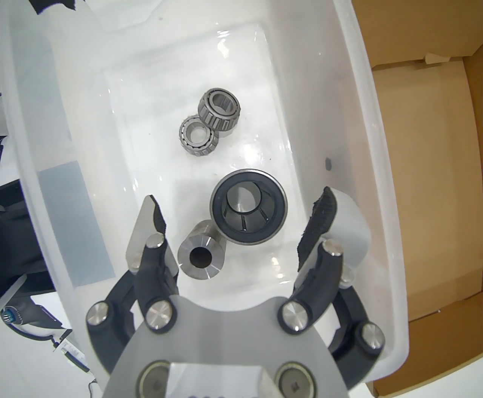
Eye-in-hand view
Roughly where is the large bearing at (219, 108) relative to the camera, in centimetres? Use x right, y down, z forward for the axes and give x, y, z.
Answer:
(-1.5, -7.1, 15.2)
